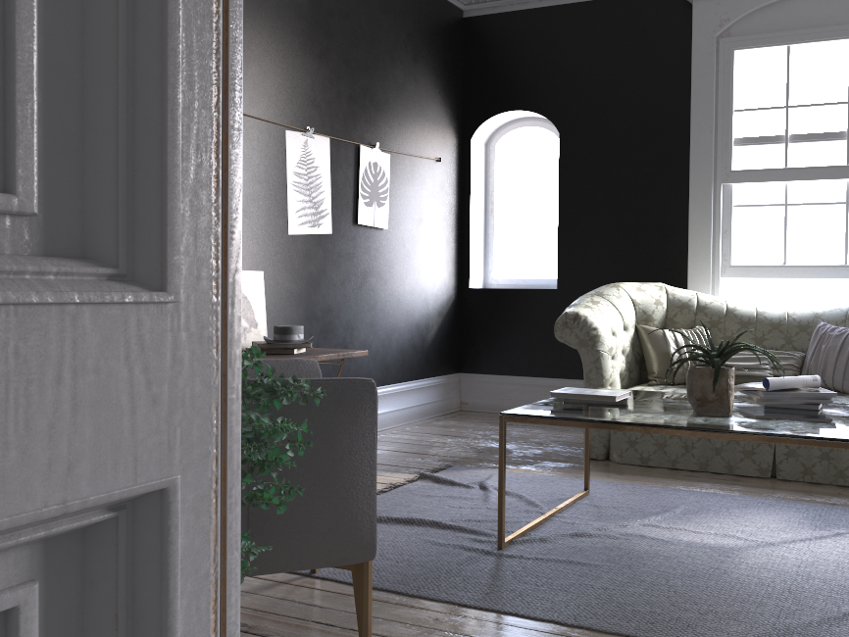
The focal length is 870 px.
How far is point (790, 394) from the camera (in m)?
3.821
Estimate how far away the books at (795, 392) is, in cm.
382.2
